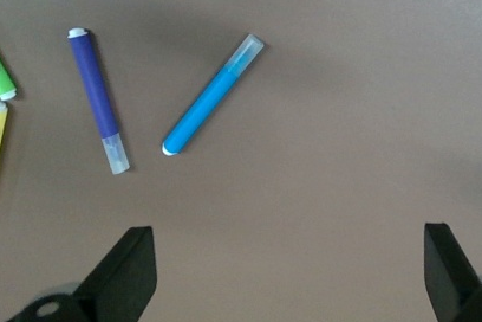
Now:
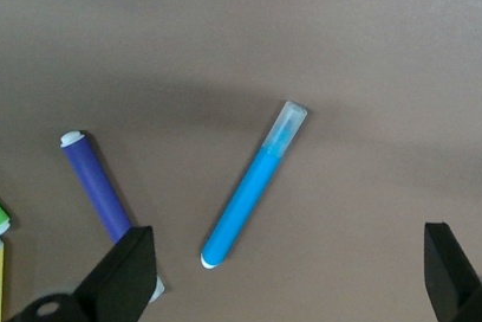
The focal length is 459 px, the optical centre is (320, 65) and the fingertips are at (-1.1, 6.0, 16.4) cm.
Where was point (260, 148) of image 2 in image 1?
[223, 66]
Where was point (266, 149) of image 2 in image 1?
[227, 68]
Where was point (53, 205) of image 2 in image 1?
[53, 85]
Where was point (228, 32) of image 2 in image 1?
out of view
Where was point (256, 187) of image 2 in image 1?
[215, 96]
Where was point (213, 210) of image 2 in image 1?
[178, 110]
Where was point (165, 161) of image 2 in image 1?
[148, 64]
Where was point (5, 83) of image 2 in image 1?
out of view
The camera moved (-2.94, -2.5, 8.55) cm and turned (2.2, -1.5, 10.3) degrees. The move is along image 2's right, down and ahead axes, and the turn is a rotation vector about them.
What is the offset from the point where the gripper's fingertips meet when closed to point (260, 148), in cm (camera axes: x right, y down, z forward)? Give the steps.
Same point in image 1: (223, 66)
Lens distortion: small
With the camera's turn undone = (223, 66) rotated by (-2.2, 1.5, -10.3) degrees = (239, 100)
Shift in y = 100 − 148 = -48 px
Pixels from centre = 100 − 65 = 35 px
Depth = (focal length × move down − pixels from centre × move ahead) / shift = (459 × (-2.5) − 35 × 8.55) / (-48) = (-1147.5 − 299.25) / (-48) = -1446.75 / (-48) = 30.1 cm
Right of the camera = (x − centre x) × depth / focal length = (260 − 320) × 30.1 / 459 = -3.9 cm
Down from the camera = (y − centre y) × depth / focal length = (148 − 65) × 30.1 / 459 = 5.4 cm
From the fingertips = (right, down, depth) − fingertips = (-3.9, 5.4, 30.1) − (-1.1, 6.0, 16.4) = (-2.8, -0.6, 13.7) cm
Is that point where the fingertips would close? no
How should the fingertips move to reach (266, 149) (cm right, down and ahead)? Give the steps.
Same point in image 1: (227, 68)
Lens distortion: small
With the camera's turn undone = (227, 68) rotated by (-2.2, 1.5, -10.3) degrees = (243, 101)
Shift in y = 101 − 149 = -48 px
Pixels from centre = 101 − 65 = 36 px
Depth = (focal length × move down − pixels from centre × move ahead) / shift = (459 × (-2.5) − 36 × 8.55) / (-48) = (-1147.5 − 307.8) / (-48) = -1455.3 / (-48) = 30.3 cm
Right of the camera = (x − centre x) × depth / focal length = (266 − 320) × 30.3 / 459 = -3.6 cm
Down from the camera = (y − centre y) × depth / focal length = (149 − 65) × 30.3 / 459 = 5.5 cm
From the fingertips = (right, down, depth) − fingertips = (-3.6, 5.5, 30.3) − (-1.1, 6.0, 16.4) = (-2.5, -0.5, 13.9) cm
Is that point where the fingertips would close? no
